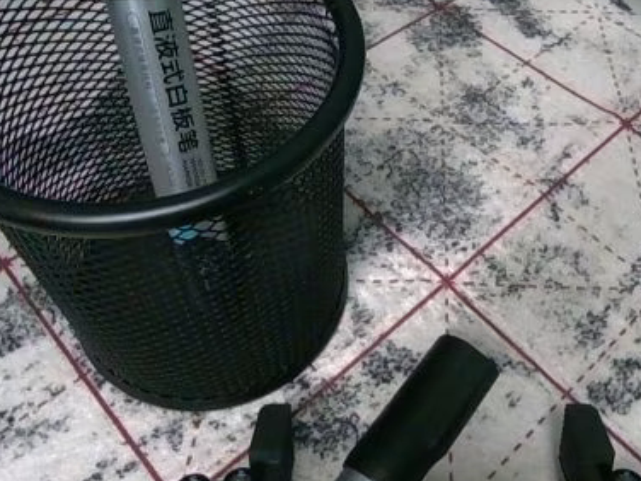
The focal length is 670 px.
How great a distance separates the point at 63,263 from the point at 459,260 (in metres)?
0.125

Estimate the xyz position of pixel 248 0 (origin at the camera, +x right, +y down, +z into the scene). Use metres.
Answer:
(-0.019, -0.062, 0.175)

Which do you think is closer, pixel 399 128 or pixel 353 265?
pixel 353 265

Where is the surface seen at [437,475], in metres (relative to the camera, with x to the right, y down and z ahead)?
(0.032, 0.063, 0.180)

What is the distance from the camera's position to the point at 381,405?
0.628ft

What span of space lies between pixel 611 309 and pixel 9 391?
0.178m

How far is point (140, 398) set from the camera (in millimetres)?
192

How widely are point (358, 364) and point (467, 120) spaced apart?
0.105 m

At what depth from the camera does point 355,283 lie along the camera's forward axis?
21.3 centimetres

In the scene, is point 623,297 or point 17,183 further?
point 623,297

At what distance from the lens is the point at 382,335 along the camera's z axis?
0.665 feet

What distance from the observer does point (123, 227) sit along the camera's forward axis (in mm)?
112

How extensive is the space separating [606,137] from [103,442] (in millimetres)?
196

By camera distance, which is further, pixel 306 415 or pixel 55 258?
pixel 306 415

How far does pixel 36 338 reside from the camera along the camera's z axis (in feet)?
0.676

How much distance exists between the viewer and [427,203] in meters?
0.228

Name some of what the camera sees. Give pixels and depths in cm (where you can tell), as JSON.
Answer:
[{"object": "black mesh pen holder", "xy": [195, 299]}, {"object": "marker", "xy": [411, 437], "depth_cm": 17.0}]

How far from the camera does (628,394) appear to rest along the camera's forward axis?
0.617 ft
